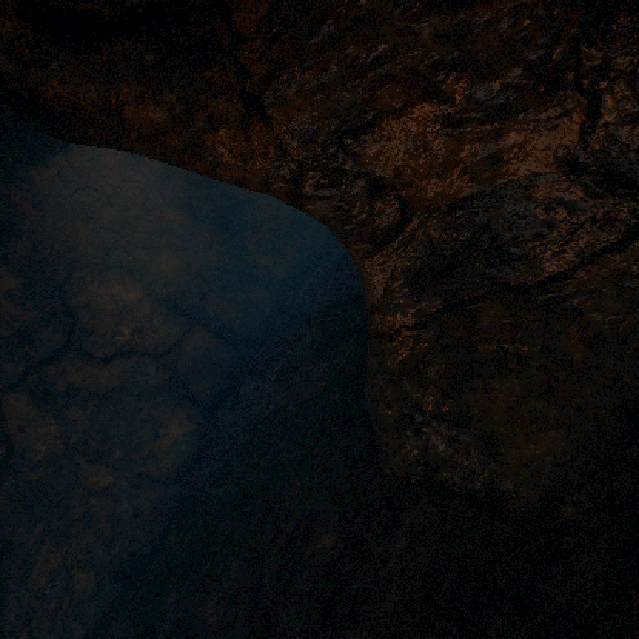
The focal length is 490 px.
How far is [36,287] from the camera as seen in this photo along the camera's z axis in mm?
7312

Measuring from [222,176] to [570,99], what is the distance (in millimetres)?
2102

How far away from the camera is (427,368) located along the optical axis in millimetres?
3252

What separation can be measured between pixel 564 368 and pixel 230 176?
2.34 metres

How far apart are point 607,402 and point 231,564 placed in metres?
3.42

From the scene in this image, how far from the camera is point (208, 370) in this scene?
8184 mm

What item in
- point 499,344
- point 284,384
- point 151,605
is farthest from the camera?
point 284,384

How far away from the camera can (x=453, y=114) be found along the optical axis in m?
2.78

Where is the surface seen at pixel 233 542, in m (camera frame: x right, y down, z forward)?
(-0.79, 2.02, 4.84)

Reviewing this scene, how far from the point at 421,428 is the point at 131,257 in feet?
23.9

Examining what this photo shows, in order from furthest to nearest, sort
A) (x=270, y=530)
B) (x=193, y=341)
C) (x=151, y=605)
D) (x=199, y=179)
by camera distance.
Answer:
(x=199, y=179)
(x=193, y=341)
(x=151, y=605)
(x=270, y=530)

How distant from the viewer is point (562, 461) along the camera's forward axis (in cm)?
277

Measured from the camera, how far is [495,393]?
9.96 ft

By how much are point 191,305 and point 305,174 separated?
6.73 m

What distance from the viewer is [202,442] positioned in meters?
7.59

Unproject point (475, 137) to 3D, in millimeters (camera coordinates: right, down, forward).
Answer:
(934, -1096, 2825)

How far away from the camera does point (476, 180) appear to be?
3.02 meters

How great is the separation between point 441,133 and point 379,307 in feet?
4.14

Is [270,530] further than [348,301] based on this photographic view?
No

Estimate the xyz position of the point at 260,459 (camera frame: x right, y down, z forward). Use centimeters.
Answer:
(-64, 150, 567)

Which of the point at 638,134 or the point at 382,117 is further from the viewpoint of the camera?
the point at 382,117

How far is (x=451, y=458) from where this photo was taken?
126 inches

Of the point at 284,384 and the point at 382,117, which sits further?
the point at 284,384
